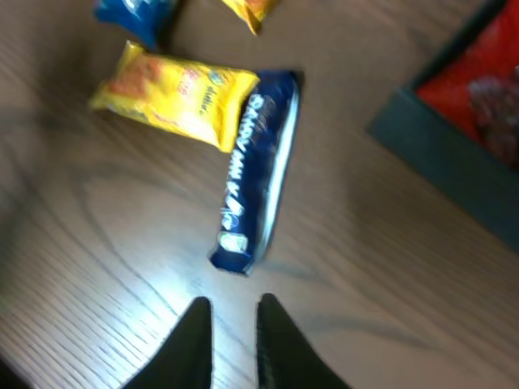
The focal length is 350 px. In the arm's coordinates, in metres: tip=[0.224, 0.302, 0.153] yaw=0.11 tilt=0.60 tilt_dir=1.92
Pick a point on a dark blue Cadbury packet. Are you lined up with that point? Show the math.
Dark blue Cadbury packet: at (271, 104)
Going straight down, the gripper lands at: (269, 276)
Gap right in the image ≈ 0.003 m
Gap up in the image ≈ 0.119 m
Image right, in the arm's axes = (cos(yaw), sin(yaw)) = (cos(0.11), sin(0.11)) = (0.994, 0.110)
Image up, in the arm's axes = (-sin(yaw), cos(yaw)) = (-0.110, 0.994)
Move = gap right × image right + gap up × image up = 0.003 × (0.994, 0.110) + 0.119 × (-0.110, 0.994) = (-0.010, 0.119) m
Target = tip + move = (0.224, 0.302) + (-0.010, 0.119) = (0.214, 0.421) m
Distance to move = √((-0.010)² + 0.119²) = 0.119 m
Lined up (within 0.02 m)? 0.119 ≥ 0.02, so no
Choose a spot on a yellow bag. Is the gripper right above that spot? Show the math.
Yellow bag: at (183, 96)
Going straight down, the gripper lands at: (269, 276)
Gap right in the image ≈ -0.059 m
Gap up in the image ≈ 0.125 m
Image right, in the arm's axes = (cos(yaw), sin(yaw)) = (cos(0.11), sin(0.11)) = (0.994, 0.110)
Image up, in the arm's axes = (-sin(yaw), cos(yaw)) = (-0.110, 0.994)
Move = gap right × image right + gap up × image up = -0.059 × (0.994, 0.110) + 0.125 × (-0.110, 0.994) = (-0.072, 0.118) m
Target = tip + move = (0.224, 0.302) + (-0.072, 0.118) = (0.152, 0.420) m
Distance to move = √((-0.072)² + 0.118²) = 0.138 m
Lined up (within 0.02 m)? 0.138 ≥ 0.02, so no
